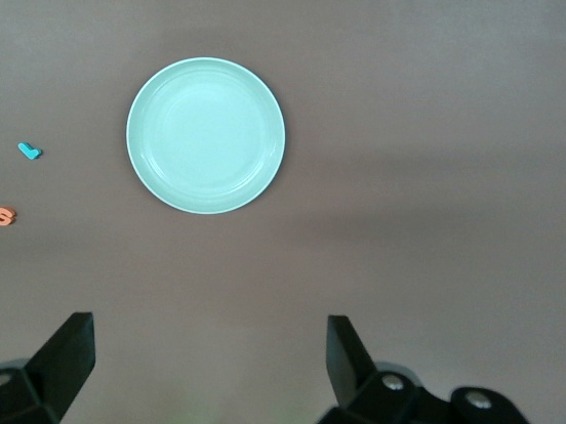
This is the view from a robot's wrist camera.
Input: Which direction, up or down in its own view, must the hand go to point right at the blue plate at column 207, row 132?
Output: Up
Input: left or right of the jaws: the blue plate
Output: Left
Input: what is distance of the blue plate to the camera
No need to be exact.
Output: 52 cm
